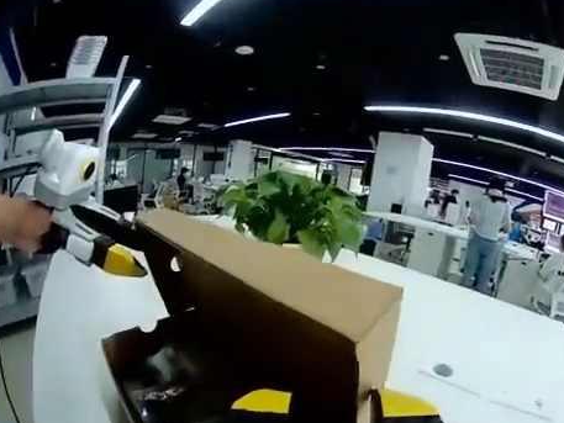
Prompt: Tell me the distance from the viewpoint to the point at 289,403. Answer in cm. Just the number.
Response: 7.8

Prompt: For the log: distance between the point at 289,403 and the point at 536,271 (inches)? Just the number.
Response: 123.4

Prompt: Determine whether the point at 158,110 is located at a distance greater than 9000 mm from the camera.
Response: nope

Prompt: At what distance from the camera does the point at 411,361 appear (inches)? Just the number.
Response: 14.2

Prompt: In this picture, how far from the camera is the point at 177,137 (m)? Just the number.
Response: 6.348

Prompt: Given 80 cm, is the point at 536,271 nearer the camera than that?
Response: nope

